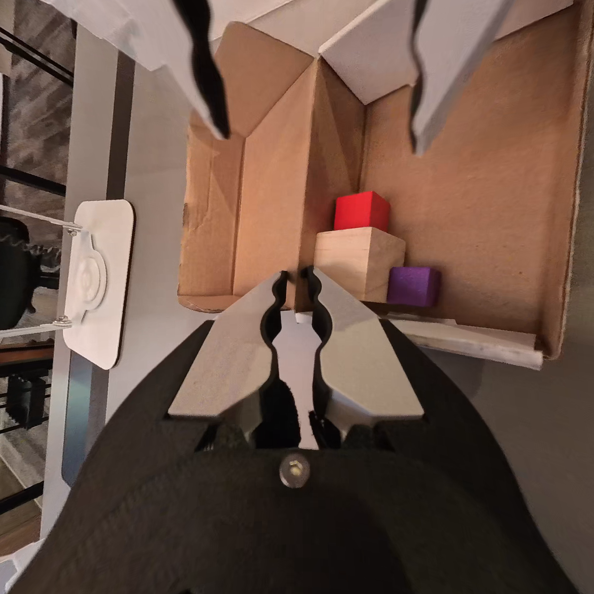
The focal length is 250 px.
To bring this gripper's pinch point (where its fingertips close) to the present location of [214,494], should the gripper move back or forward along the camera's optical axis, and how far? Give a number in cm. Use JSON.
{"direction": "back", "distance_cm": 10.6}

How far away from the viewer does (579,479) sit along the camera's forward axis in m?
0.122

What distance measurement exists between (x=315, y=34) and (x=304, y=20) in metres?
0.020

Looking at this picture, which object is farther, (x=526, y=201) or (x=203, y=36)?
(x=526, y=201)

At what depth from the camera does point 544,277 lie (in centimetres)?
11.7

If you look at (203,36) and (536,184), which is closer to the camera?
(203,36)

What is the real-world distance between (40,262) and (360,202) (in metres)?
1.852

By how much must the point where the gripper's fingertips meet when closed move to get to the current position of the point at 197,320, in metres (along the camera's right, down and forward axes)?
(-0.102, 0.039, 0.105)

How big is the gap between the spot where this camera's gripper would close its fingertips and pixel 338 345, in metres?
0.077

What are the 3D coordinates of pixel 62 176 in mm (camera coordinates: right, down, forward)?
(-2125, -1094, 2257)

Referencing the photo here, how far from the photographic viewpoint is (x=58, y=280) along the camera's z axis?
1.507 metres

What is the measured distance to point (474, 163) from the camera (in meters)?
0.138

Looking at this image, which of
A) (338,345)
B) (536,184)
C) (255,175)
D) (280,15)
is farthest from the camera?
(280,15)

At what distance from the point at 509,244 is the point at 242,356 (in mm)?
143

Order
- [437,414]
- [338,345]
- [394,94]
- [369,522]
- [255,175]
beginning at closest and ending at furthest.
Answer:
[369,522], [437,414], [338,345], [394,94], [255,175]

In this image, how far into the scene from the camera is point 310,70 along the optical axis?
14.6cm

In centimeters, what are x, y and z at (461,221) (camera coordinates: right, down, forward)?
(9.3, -4.2, 14.0)

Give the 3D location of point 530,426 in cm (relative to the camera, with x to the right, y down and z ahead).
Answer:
(12.3, 6.9, 13.2)

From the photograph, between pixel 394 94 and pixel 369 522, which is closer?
pixel 369 522

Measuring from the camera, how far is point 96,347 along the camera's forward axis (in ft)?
1.142

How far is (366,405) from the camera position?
65mm

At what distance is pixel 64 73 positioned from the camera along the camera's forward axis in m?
2.315

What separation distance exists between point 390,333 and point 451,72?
0.078 metres

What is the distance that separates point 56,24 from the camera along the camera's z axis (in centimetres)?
241.0

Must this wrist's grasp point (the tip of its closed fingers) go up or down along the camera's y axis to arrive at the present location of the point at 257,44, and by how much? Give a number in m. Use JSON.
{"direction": "up", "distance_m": 0.127}

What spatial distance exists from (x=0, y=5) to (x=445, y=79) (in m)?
5.851

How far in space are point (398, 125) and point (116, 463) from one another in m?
0.209
